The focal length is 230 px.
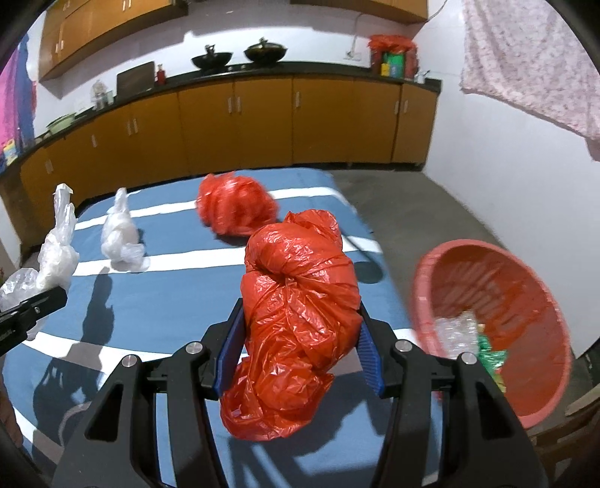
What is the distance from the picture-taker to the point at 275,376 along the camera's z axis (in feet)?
0.257

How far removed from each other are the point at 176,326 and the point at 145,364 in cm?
14.1

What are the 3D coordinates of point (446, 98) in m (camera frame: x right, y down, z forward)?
(1.144, -1.132, 1.271)

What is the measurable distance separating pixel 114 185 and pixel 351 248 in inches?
78.42

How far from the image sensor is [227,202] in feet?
0.813

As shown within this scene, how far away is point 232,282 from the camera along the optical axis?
228 millimetres

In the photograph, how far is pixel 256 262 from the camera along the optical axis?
0.111 meters

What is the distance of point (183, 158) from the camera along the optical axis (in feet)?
4.693

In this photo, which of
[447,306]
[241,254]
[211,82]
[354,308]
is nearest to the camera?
[354,308]

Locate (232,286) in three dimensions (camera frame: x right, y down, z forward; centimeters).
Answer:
(-6.8, 4.3, 22.3)

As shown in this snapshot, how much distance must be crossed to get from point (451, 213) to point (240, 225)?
4.998 ft

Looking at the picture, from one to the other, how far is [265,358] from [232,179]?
218 mm

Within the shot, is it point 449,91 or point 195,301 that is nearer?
point 195,301

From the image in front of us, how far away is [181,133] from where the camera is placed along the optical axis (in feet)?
4.283

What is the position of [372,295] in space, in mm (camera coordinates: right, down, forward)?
(69, 50, 211)

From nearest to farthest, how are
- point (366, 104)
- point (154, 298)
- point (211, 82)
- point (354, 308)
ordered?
point (354, 308) < point (154, 298) < point (211, 82) < point (366, 104)

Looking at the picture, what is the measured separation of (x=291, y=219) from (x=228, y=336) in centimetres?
6.9

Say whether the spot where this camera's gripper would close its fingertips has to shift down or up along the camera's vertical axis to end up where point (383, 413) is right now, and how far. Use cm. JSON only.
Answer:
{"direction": "down", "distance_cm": 8.5}

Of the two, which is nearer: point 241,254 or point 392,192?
point 241,254

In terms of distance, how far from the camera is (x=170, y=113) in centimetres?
119.4

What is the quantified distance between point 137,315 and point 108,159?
72.25 inches

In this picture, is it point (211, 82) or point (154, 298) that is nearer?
point (154, 298)

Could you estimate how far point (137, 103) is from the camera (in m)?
1.068

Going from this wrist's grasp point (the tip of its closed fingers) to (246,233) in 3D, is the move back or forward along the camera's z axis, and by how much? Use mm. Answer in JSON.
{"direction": "forward", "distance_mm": 135}

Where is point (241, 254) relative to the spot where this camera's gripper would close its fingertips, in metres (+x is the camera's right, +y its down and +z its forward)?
(-0.068, -0.025, 0.131)

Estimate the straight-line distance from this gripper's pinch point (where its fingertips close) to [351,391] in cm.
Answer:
8.2

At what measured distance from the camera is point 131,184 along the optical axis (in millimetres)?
1437
